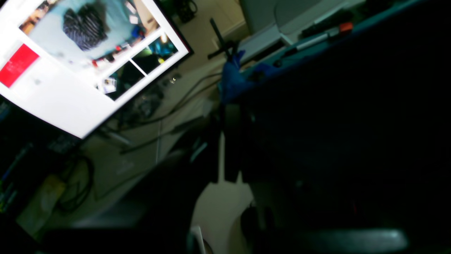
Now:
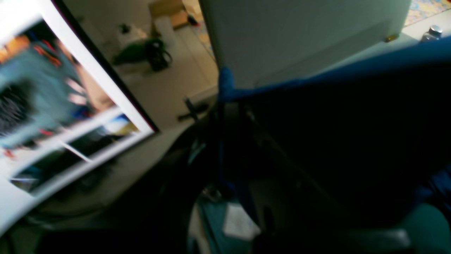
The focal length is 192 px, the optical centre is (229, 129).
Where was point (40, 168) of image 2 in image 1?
[117, 78]
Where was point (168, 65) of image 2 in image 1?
[194, 15]
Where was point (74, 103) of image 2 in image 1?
[131, 23]
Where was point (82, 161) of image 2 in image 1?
[142, 75]
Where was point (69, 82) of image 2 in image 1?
[126, 3]
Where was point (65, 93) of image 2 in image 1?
[126, 14]
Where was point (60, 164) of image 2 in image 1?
[130, 77]
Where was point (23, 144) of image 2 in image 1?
[103, 56]
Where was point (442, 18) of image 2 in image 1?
out of view
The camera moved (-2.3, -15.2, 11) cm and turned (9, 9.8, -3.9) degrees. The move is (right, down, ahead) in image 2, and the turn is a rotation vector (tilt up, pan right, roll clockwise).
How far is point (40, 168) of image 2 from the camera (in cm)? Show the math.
Same point in image 1: (117, 78)
Lens distortion: small
Corrected for the turn = (117, 78) rotated by (-9, -9.8, 3.9) degrees = (76, 96)
Disparity in y = 96 − 168 = -72 px
Pixels from centre = 96 − 129 = -33 px
Depth = (focal length × move down − pixels from centre × move ahead) ÷ disparity = (192 × (-15.2) − (-33) × 11) ÷ (-72) = (-2918.4 − (-363)) ÷ (-72) = -2555.4 ÷ (-72) = 35.5 cm
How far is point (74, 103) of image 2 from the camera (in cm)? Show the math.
Same point in image 1: (131, 23)
Lens distortion: small
Corrected for the turn = (131, 23) rotated by (-9, -9.8, 3.9) degrees = (102, 44)
Disparity in y = 44 − 103 = -59 px
Pixels from centre = 44 − 129 = -85 px
Depth = (focal length × move down − pixels from centre × move ahead) ÷ disparity = (192 × (-15.2) − (-85) × 11) ÷ (-59) = (-2918.4 − (-935)) ÷ (-59) = -1983.4 ÷ (-59) = 33.6 cm
